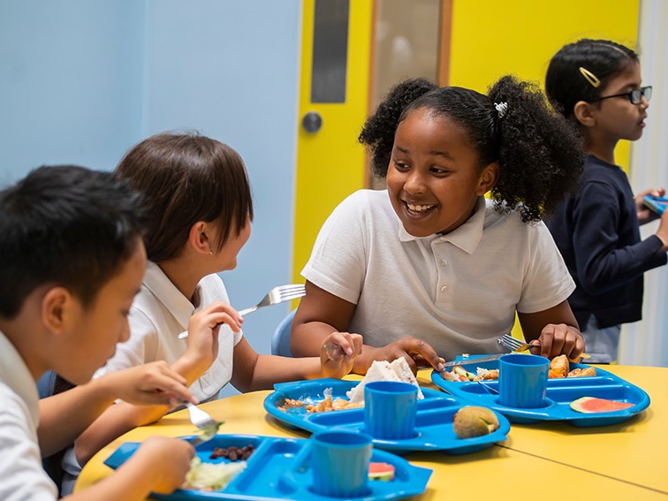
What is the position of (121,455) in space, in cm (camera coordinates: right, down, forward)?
(-26, 25, 99)

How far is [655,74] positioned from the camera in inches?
145

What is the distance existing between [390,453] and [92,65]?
2766 millimetres

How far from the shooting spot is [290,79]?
3680 millimetres

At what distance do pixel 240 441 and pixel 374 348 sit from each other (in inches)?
23.6

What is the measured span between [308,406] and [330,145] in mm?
2562

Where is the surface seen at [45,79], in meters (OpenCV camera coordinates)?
(-1.15, -0.68, 3.21)

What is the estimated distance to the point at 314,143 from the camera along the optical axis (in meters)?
3.77

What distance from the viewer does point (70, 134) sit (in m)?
3.34

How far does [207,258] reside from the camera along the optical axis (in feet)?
4.92

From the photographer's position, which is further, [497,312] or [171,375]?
[497,312]

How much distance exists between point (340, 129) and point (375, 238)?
6.40ft

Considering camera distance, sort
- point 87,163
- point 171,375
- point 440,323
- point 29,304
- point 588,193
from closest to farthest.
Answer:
1. point 29,304
2. point 171,375
3. point 440,323
4. point 588,193
5. point 87,163

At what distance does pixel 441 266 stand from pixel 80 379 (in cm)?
104

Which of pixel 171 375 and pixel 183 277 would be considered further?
pixel 183 277

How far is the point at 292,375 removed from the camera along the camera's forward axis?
1.60 metres

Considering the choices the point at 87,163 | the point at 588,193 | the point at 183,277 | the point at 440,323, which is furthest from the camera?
the point at 87,163

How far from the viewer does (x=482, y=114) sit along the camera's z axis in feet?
5.96

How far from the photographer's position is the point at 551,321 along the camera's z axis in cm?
191

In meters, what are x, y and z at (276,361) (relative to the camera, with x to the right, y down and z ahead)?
(-0.12, 0.23, 1.66)

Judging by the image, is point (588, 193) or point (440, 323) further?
point (588, 193)

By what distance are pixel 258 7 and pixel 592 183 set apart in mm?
1871

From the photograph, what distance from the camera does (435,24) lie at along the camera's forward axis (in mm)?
3693
